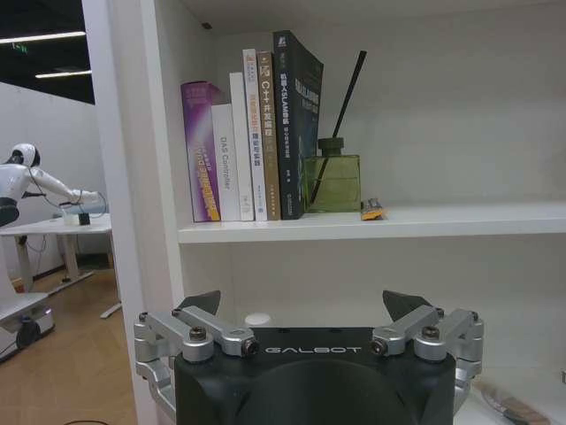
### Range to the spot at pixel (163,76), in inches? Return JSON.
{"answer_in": 17.6}

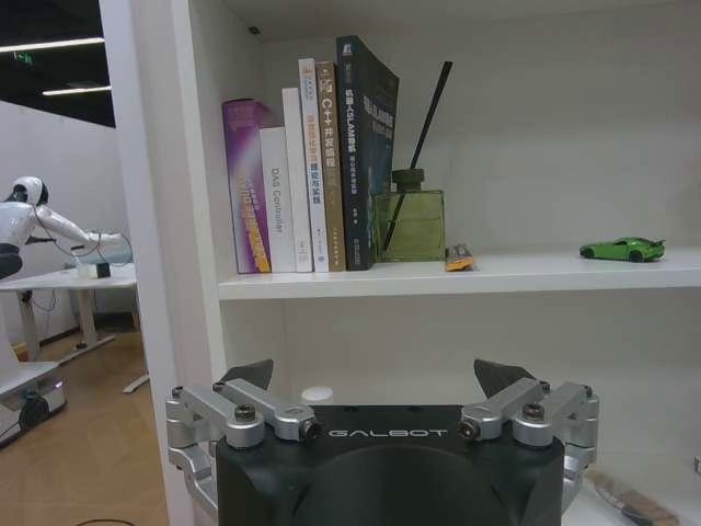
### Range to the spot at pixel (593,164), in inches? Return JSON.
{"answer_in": 24.6}

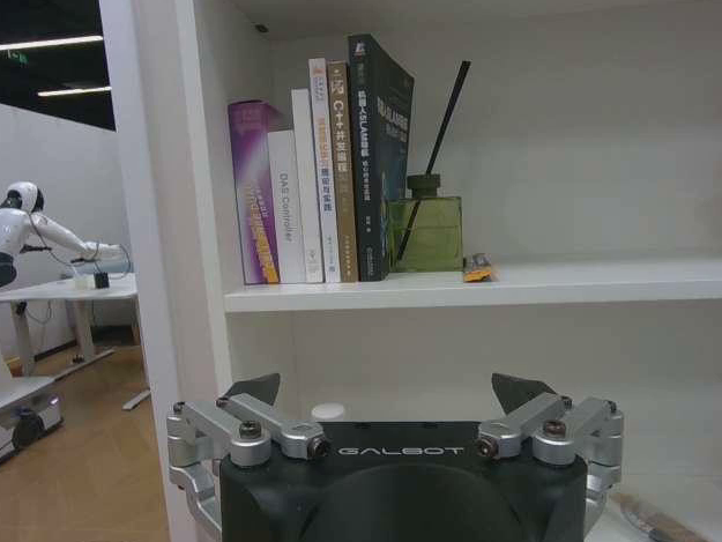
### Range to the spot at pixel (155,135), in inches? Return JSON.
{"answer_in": 27.9}

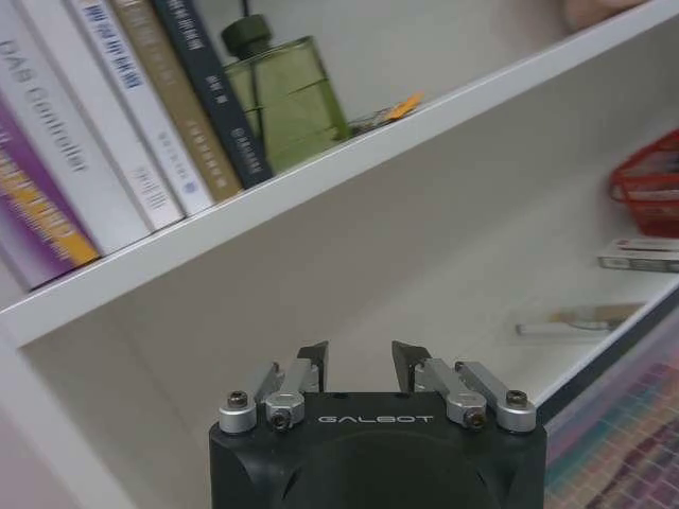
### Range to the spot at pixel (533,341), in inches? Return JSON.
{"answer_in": 20.2}

